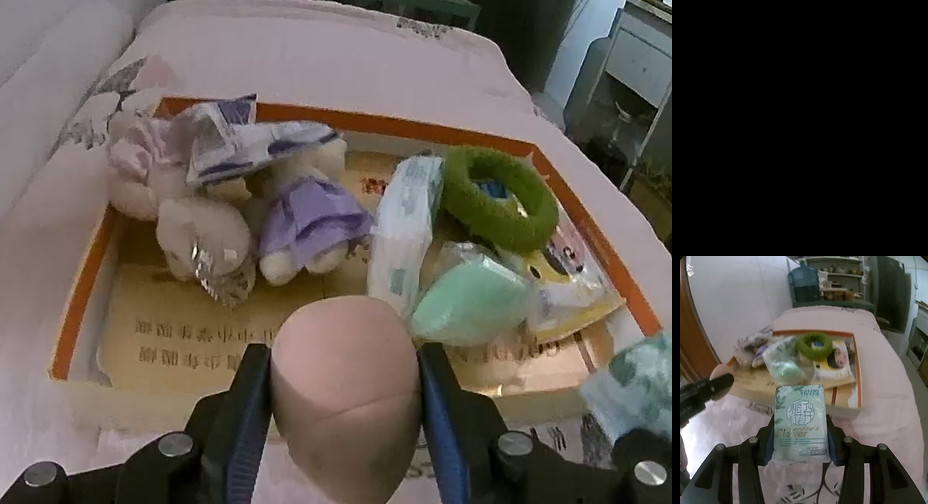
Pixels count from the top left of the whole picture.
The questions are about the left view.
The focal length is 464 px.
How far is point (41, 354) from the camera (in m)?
0.173
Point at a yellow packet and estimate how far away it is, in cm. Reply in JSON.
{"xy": [571, 283], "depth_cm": 24.9}
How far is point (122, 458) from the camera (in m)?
0.150
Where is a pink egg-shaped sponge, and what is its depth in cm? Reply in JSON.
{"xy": [345, 404], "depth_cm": 9.5}
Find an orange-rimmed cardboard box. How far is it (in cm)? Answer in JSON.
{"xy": [82, 313], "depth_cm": 16.7}
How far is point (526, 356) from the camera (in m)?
0.227
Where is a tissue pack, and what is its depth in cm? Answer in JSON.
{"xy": [406, 231], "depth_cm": 19.3}
